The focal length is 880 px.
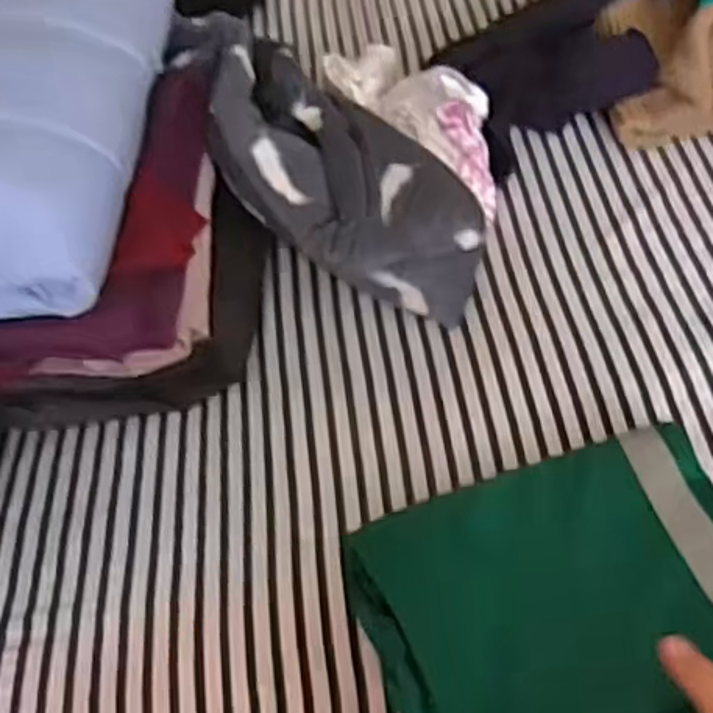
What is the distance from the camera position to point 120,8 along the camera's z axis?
2.713 feet

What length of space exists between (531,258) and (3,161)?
471 mm

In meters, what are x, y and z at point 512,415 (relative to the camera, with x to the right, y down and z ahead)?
(0.138, 0.053, 0.754)

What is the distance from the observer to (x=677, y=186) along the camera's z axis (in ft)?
2.950

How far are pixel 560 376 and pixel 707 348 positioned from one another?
0.133 m

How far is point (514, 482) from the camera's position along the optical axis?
704 millimetres

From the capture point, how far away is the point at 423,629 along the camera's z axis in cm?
57.8

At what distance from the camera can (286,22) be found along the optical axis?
1.225 m

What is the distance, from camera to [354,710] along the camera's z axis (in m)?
0.612

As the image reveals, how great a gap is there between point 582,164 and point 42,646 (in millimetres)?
703

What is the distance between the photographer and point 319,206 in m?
0.820

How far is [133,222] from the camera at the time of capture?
2.469ft

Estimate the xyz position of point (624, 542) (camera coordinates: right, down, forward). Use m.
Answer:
(0.192, 0.133, 0.602)

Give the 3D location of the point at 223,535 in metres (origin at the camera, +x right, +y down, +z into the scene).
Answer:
(-0.106, 0.150, 0.735)

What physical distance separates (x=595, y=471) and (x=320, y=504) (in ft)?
0.751

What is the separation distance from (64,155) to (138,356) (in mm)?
174

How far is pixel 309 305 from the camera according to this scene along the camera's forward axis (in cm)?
89.3
